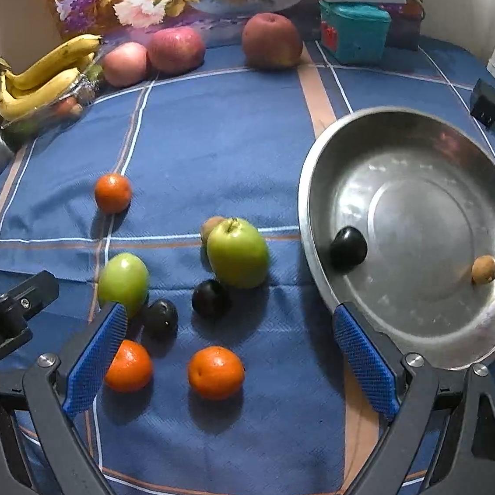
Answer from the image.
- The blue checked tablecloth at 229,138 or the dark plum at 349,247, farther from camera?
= blue checked tablecloth
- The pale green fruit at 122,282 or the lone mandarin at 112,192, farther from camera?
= lone mandarin
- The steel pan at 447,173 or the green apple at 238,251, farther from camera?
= steel pan
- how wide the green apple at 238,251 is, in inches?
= 1.6
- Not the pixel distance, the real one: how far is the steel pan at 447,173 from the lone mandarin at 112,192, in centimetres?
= 32.0
